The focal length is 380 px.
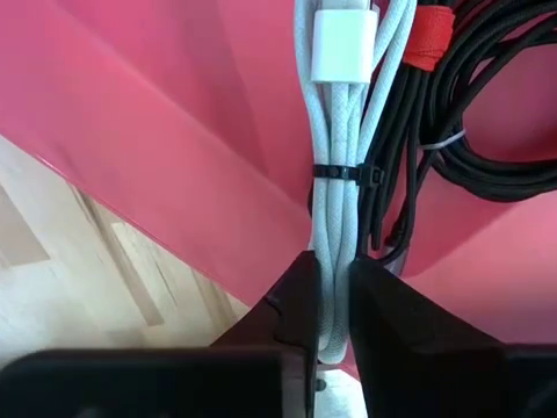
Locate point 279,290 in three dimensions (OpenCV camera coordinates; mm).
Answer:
(0, 17, 79)

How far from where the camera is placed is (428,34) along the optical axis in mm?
118

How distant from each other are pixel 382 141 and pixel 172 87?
0.295 feet

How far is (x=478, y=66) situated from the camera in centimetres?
13.3

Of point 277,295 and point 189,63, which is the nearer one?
point 277,295

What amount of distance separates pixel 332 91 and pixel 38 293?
0.22 metres

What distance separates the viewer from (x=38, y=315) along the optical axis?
240mm

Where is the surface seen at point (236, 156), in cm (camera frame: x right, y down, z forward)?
(-1.9, -2.4, 17.3)

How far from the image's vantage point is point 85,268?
21.7 cm

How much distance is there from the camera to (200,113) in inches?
6.49

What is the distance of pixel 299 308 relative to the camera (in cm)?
7.1

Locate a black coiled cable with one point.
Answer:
[513,116]

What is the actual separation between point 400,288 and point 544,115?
0.12m

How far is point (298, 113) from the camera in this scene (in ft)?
0.53

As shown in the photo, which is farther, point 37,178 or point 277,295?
point 37,178

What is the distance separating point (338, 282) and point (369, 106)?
5.0cm

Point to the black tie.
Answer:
[342, 174]

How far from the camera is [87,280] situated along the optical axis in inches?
8.72
